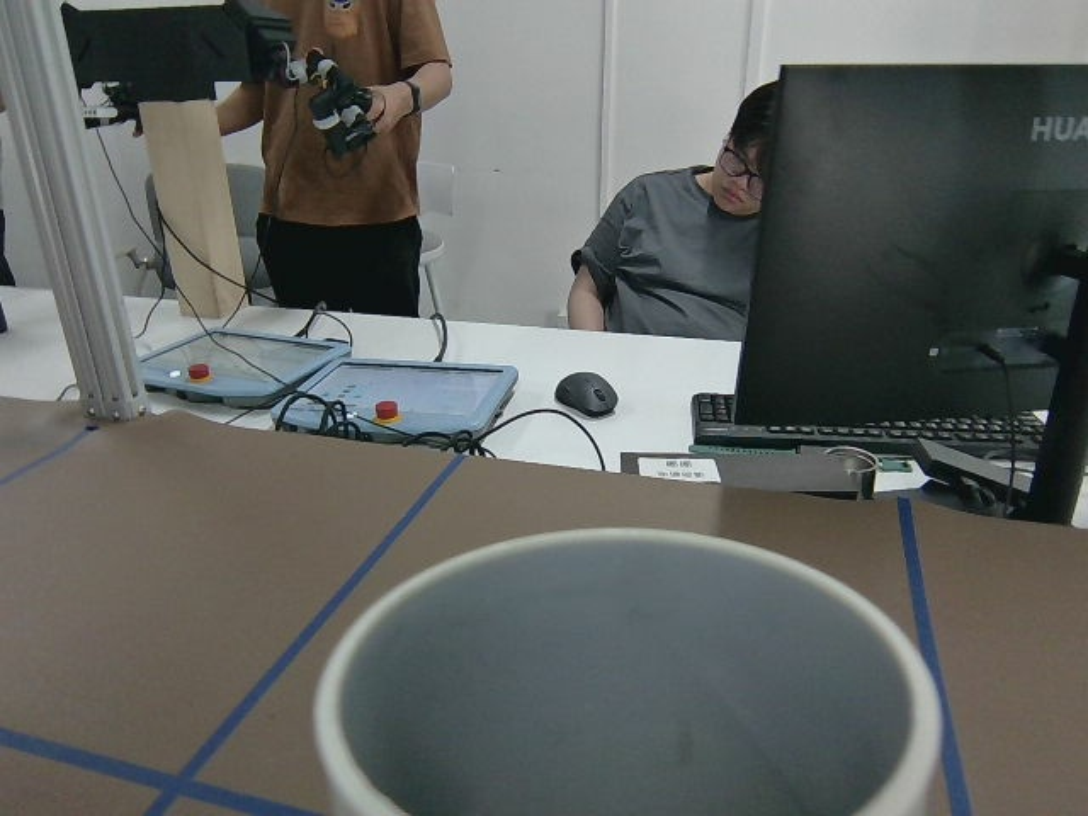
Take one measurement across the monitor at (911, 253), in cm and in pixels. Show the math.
Real span ≈ 31.7 cm
Opposite edges: (911, 65), (911, 419)
Span in pixels = 419 − 65 = 354 px
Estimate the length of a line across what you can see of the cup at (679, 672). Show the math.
Real span ≈ 9.0 cm
Opposite edges: (323, 672), (927, 672)
Span in pixels = 927 − 323 = 604 px
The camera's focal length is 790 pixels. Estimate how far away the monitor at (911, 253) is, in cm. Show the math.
Depth = focal length × real span ÷ span in pixels = 790 × 31.7 ÷ 354 = 70.7 cm
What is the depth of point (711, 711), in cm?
14.6
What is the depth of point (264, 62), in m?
1.325
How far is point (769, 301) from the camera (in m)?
0.686
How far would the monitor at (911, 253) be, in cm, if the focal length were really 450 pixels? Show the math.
Depth = focal length × real span ÷ span in pixels = 450 × 31.7 ÷ 354 = 40.3 cm
